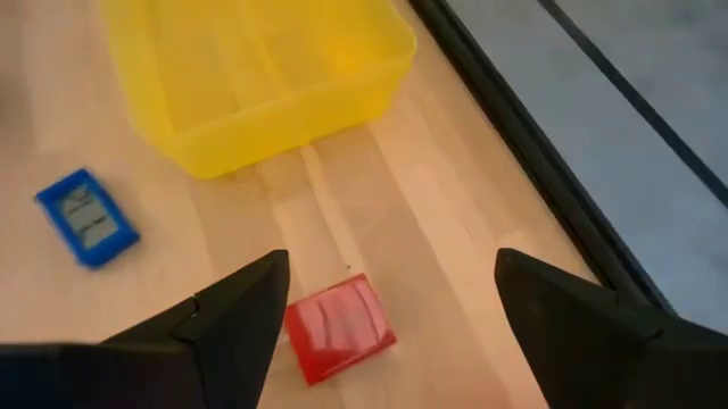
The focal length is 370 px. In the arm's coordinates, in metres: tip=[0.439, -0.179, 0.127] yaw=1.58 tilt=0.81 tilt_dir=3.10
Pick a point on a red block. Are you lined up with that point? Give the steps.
Red block: at (338, 327)
Spot straight below the gripper: (370, 321)
Error right in the picture ≈ -0.018 m
Error up in the picture ≈ -0.003 m
Picture right, in the arm's axes = (cos(yaw), sin(yaw)) = (cos(1.58), sin(1.58)) = (-0.009, 1.000)
Picture up, in the arm's axes = (-sin(yaw), cos(yaw)) = (-1.000, -0.009)
Move = error right * picture right + error up * picture up = -0.018 * (-0.009, 1.000) + (-0.003) * (-1.000, -0.009) = (0.003, -0.018) m
New position = tip + move = (0.439, -0.179) + (0.003, -0.018) = (0.442, -0.197) m
Length of the move = sqrt(0.003^2 + (-0.018)^2) = 0.018 m
Lined up (within 0.02 m)? 0.018 < 0.02, so yes
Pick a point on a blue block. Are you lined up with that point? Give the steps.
Blue block: at (88, 217)
Spot straight below the gripper: (370, 321)
Error right in the picture ≈ -0.184 m
Error up in the picture ≈ 0.066 m
Picture right, in the arm's axes = (cos(yaw), sin(yaw)) = (cos(1.58), sin(1.58)) = (-0.009, 1.000)
Picture up, in the arm's axes = (-sin(yaw), cos(yaw)) = (-1.000, -0.009)
Move = error right * picture right + error up * picture up = -0.184 * (-0.009, 1.000) + 0.066 * (-1.000, -0.009) = (-0.064, -0.185) m
New position = tip + move = (0.439, -0.179) + (-0.064, -0.185) = (0.375, -0.364) m
Length of the move = sqrt((-0.064)^2 + (-0.185)^2) = 0.196 m
Lined up (within 0.02 m)? 0.196 >= 0.02, so no
